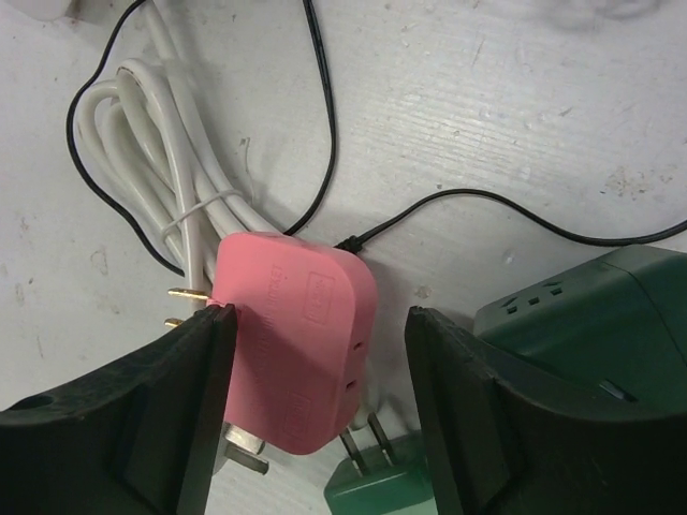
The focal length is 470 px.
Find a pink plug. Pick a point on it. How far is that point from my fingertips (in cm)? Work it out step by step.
Where the fingertips would meet: pixel (318, 314), depth ≈ 14.9 cm
Pink plug: pixel (298, 284), depth ≈ 14.1 cm
Ahead = object depth − fingertip depth = 14.1 − 14.9 = -0.8 cm
Right of the fingertips ≈ -0.6 cm
Down from the fingertips ≈ -1.0 cm
Straight-line distance = √(ahead² + right² + down²) = √((-0.8)² + (-0.6)² + (-1.0)²) = 1.4 cm
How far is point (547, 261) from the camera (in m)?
0.158
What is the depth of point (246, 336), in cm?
15.0
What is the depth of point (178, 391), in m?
0.097
